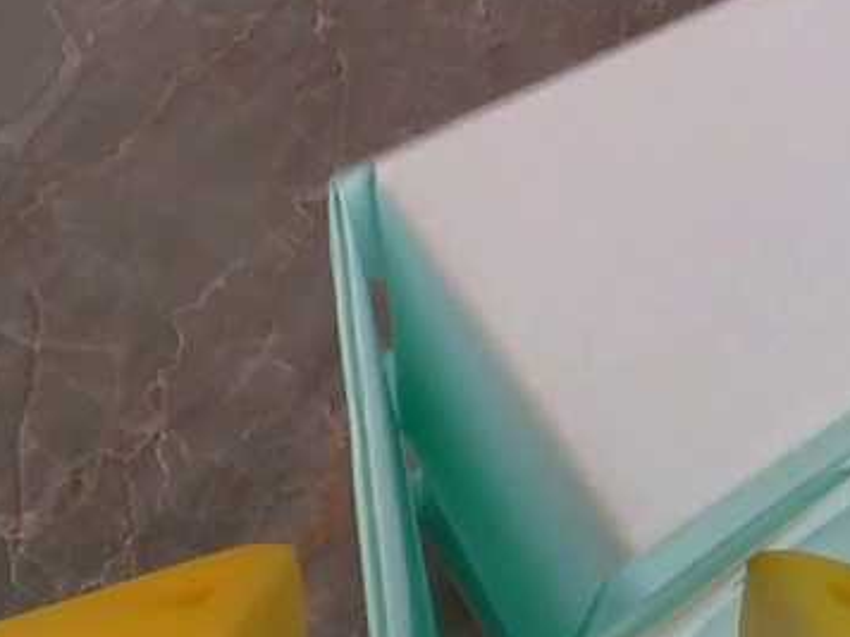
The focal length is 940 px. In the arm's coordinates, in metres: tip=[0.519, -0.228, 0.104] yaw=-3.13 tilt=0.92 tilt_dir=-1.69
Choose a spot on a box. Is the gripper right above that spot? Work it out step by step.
Box: at (784, 266)
Spot straight below the gripper: (520, 588)
Gap right in the picture ≈ 0.015 m
Gap up in the picture ≈ 0.021 m
Picture right, in the arm's axes = (cos(yaw), sin(yaw)) = (cos(-3.13), sin(-3.13)) = (-1.000, -0.012)
Picture up, in the arm's axes = (-sin(yaw), cos(yaw)) = (0.012, -1.000)
Move = gap right × picture right + gap up × picture up = 0.015 × (-1.000, -0.012) + 0.021 × (0.012, -1.000) = (-0.015, -0.021) m
Target = tip + move = (0.519, -0.228) + (-0.015, -0.021) = (0.504, -0.249) m
Distance to move = √((-0.015)² + (-0.021)²) = 0.026 m
Lined up (within 0.02 m)? 0.026 ≥ 0.02, so no
